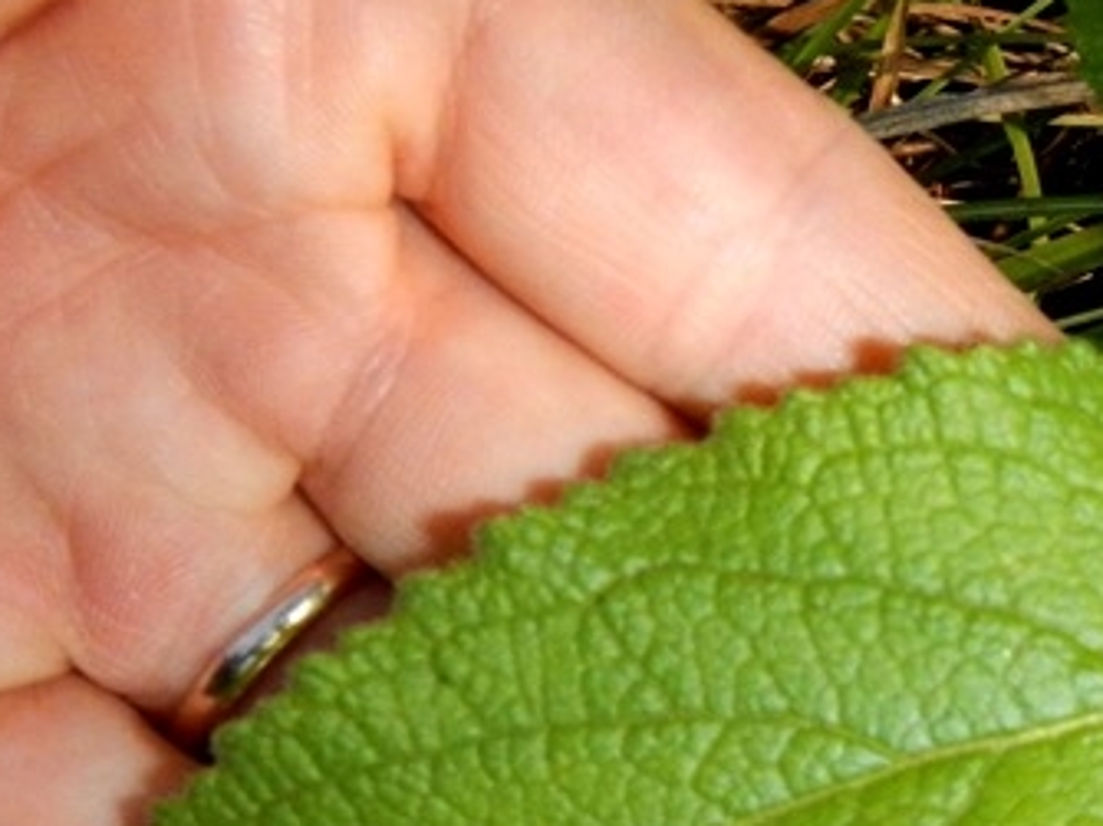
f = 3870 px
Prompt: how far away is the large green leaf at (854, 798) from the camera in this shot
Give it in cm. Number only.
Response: 21.6

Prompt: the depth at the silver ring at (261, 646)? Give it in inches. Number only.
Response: 10.7

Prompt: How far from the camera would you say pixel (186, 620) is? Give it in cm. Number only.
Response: 27.2

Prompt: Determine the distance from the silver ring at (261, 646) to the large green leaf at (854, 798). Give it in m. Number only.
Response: 0.071

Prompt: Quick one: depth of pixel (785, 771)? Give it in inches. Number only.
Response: 8.5

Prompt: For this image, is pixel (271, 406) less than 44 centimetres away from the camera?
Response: Yes

